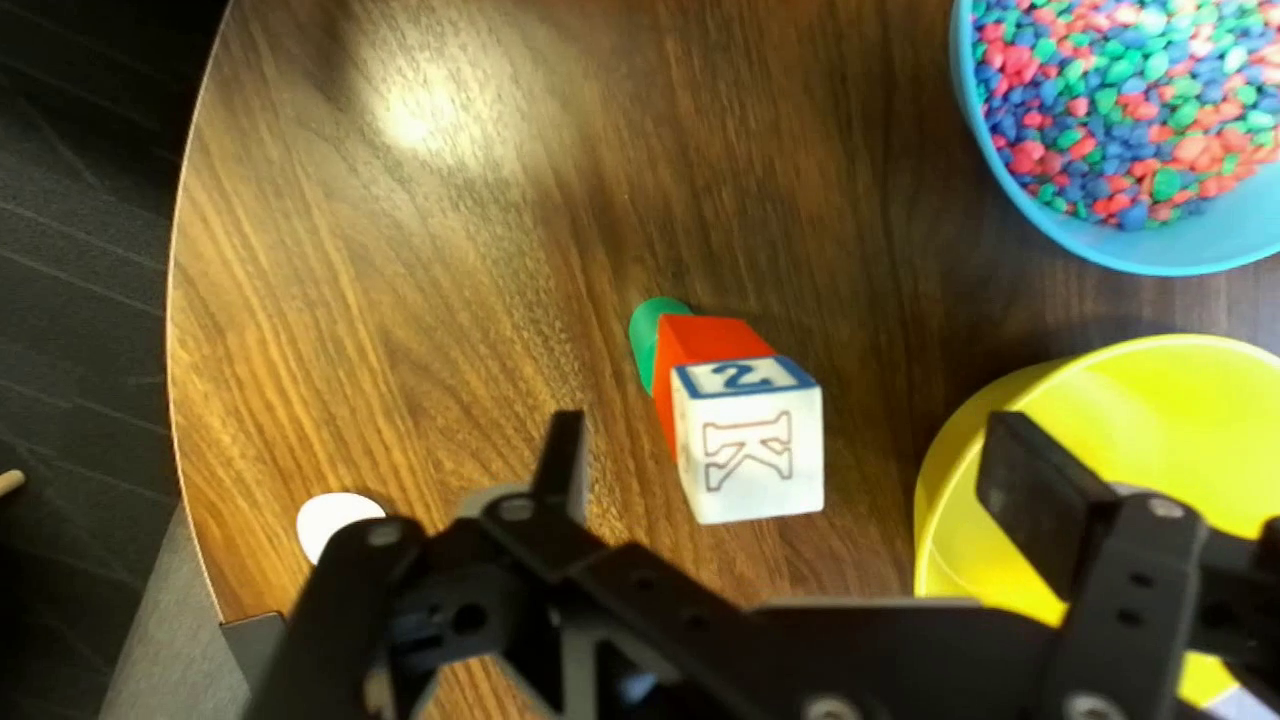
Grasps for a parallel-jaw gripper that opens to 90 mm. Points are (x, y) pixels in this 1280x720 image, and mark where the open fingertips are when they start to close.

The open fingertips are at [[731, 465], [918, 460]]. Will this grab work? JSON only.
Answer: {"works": false, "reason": "finger_hits_object"}

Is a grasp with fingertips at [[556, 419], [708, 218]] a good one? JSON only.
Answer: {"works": false, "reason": "slips"}

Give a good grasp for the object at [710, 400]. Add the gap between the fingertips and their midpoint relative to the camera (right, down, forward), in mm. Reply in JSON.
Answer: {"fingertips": [[631, 422], [828, 401]], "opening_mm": 53, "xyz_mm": [22, 13, 194]}

